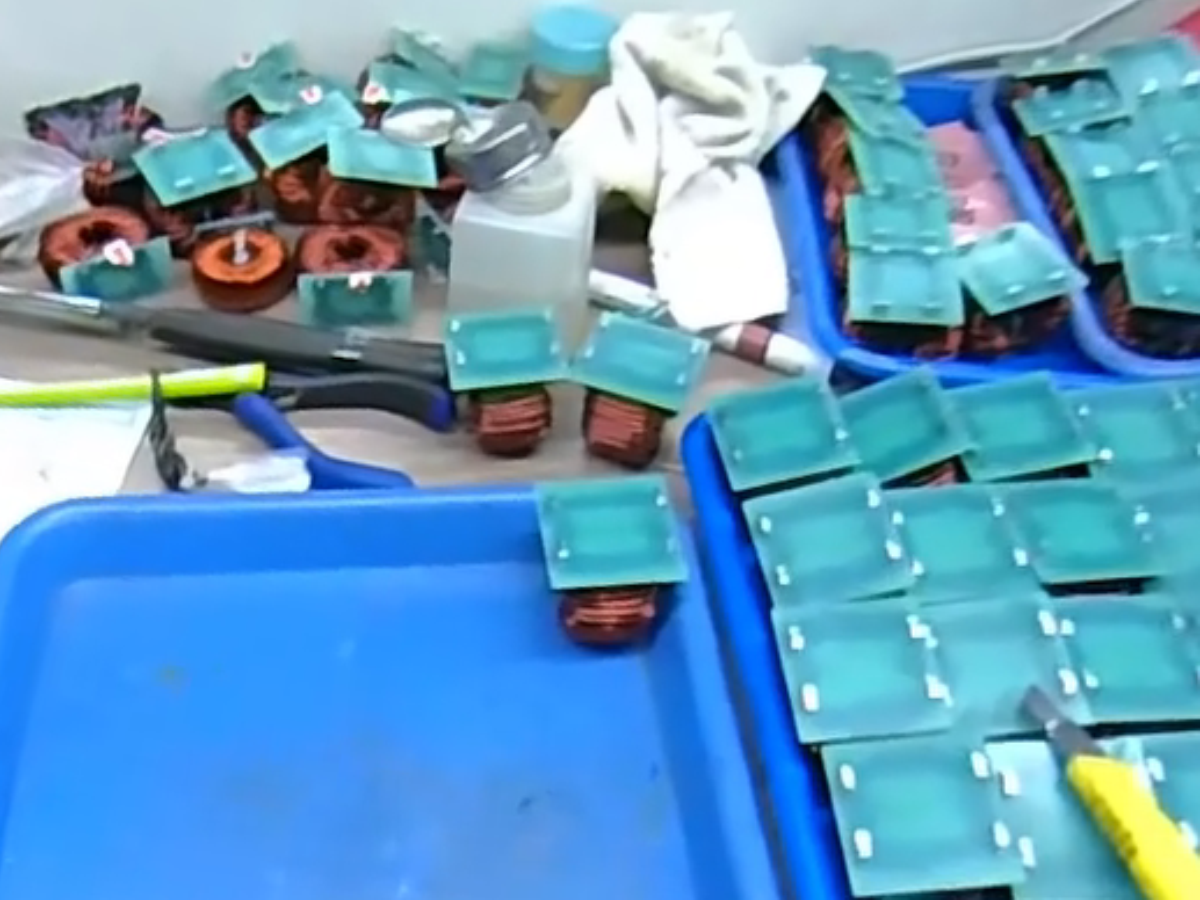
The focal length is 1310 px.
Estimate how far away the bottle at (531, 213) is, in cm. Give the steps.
Endpoints: (516, 102), (571, 353)
Real size: about 10.8 cm
Apparent size = sqrt((571 - 516)^2 + (353 - 102)^2) = 257 px
Depth = focal length * real size / apparent size = 1310 * 10.8 / 257 = 55.1 cm
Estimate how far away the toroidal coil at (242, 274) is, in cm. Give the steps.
Endpoints: (189, 269), (295, 269)
Real size: about 4.9 cm
Apparent size = 295 - 189 = 106 px
Depth = focal length * real size / apparent size = 1310 * 4.9 / 106 = 60.6 cm
